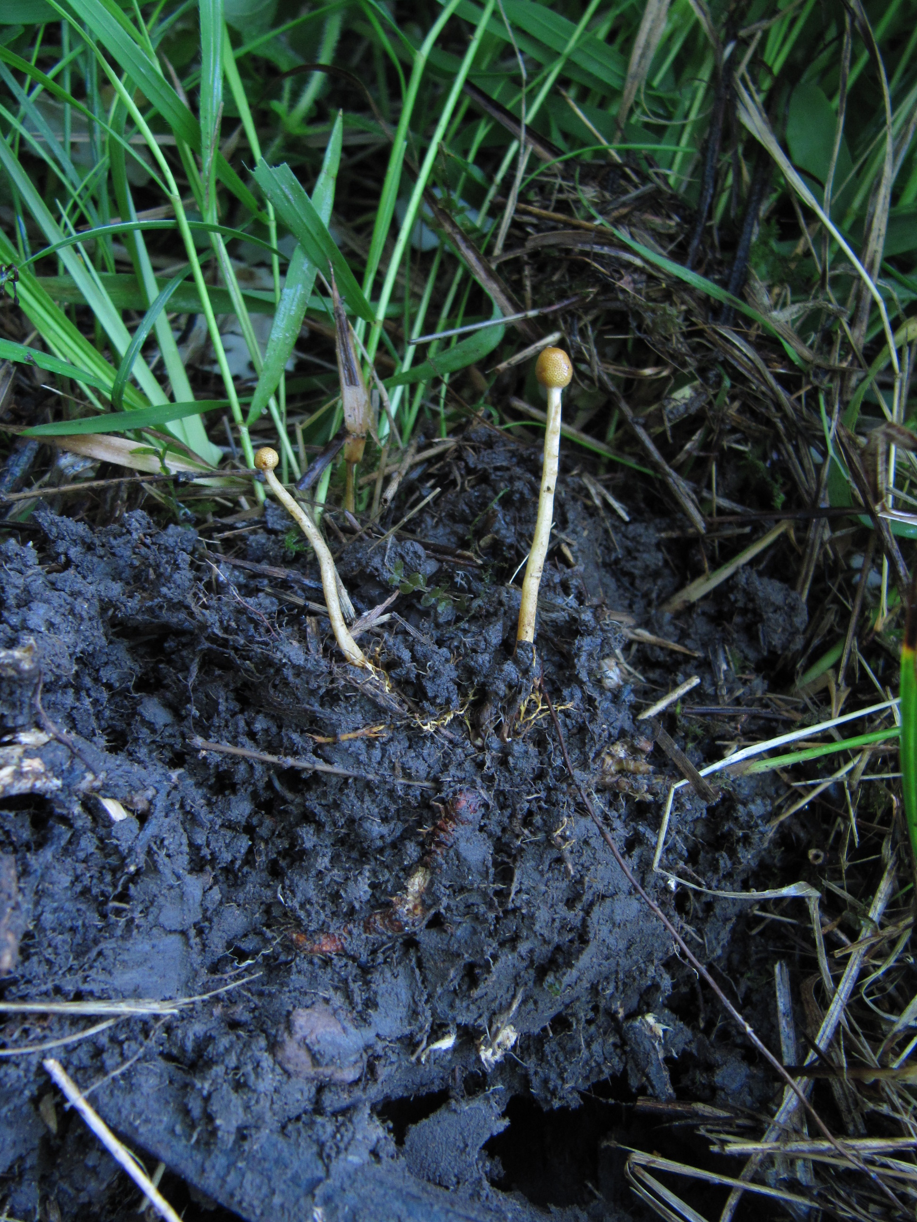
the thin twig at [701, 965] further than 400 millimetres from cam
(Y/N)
N
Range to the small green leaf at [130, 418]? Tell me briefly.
About 195 millimetres from the camera.
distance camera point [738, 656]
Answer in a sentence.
The camera is 218 millimetres from point [738, 656].
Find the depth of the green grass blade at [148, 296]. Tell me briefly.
217 millimetres or so.
